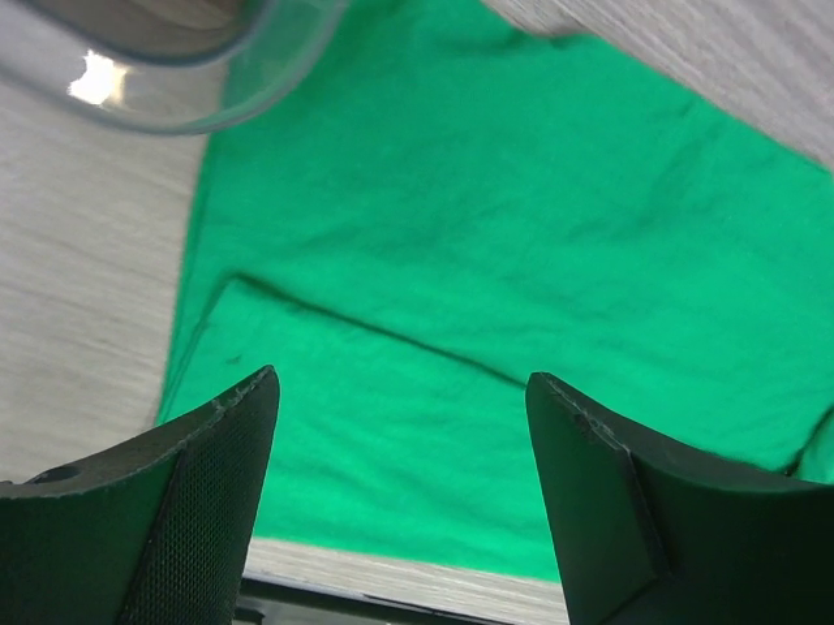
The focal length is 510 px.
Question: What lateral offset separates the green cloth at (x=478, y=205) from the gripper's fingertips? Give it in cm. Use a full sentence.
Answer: The side offset from the fingertips to the green cloth at (x=478, y=205) works out to 3.1 cm to the right.

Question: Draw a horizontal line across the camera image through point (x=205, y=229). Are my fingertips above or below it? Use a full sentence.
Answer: The fingertips appear below point (x=205, y=229) in the camera image.

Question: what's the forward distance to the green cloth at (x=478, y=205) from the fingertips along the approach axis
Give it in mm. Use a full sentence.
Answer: The along-axis distance from the fingertips to the green cloth at (x=478, y=205) works out to 103 mm.

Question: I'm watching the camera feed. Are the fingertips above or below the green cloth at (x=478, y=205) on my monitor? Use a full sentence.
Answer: The fingertips appear below the green cloth at (x=478, y=205) in the 2D image.

